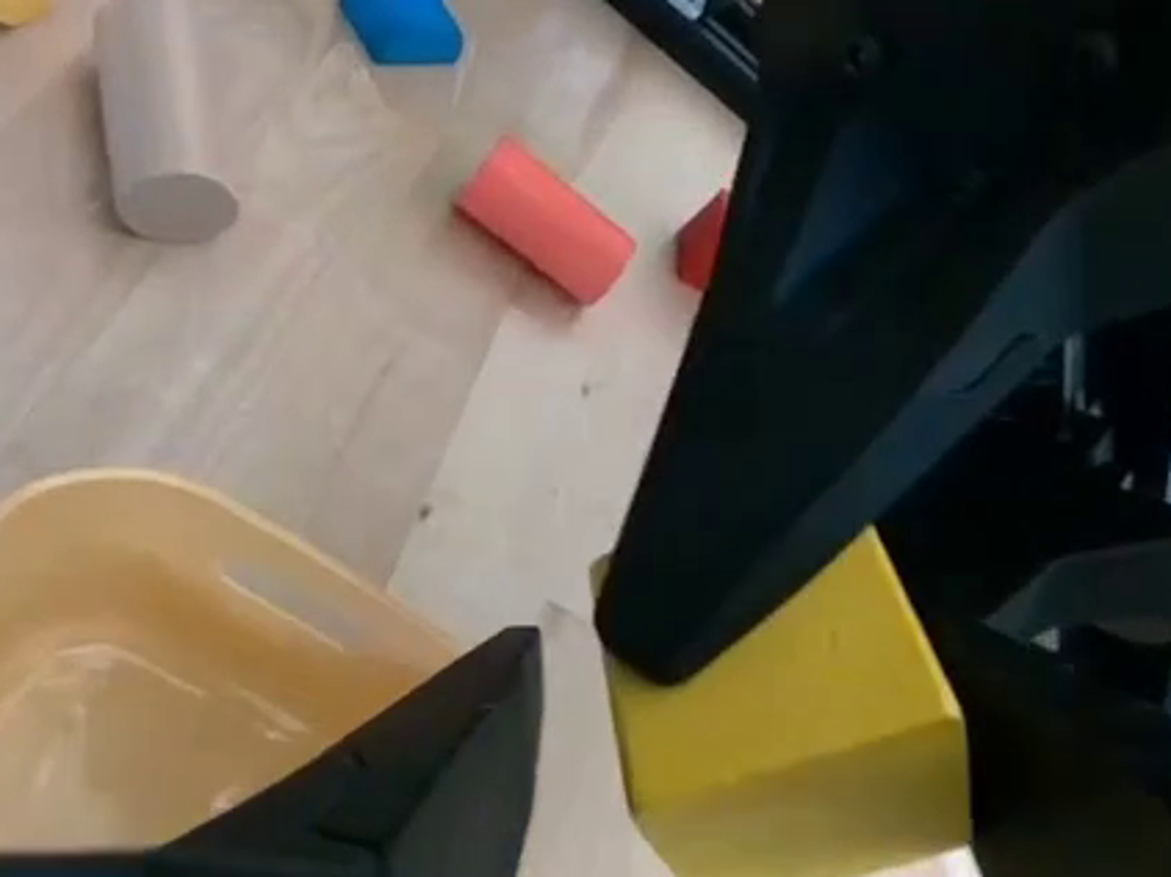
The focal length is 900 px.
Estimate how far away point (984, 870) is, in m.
0.085
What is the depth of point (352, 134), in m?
0.299
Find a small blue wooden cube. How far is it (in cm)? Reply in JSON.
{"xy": [400, 45], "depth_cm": 31.8}
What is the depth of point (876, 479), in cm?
8.3
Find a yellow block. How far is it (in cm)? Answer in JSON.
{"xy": [793, 756], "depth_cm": 7.7}
